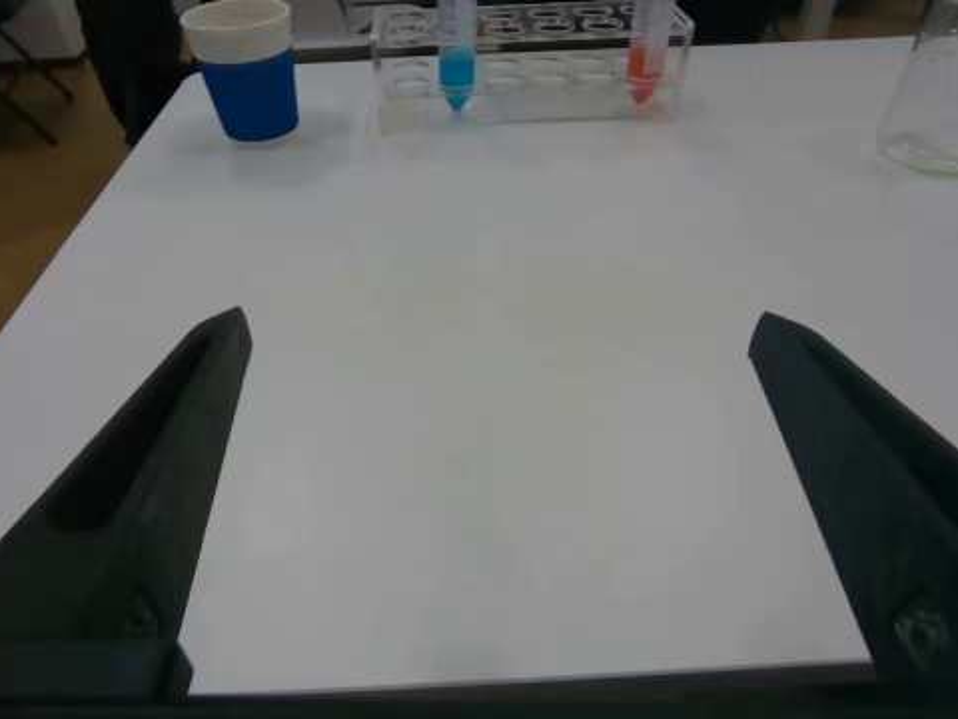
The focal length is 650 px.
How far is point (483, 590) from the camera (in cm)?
23.5
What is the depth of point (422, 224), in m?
0.42
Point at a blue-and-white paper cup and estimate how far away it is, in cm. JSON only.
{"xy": [246, 96], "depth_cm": 47.0}
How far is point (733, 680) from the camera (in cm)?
21.2
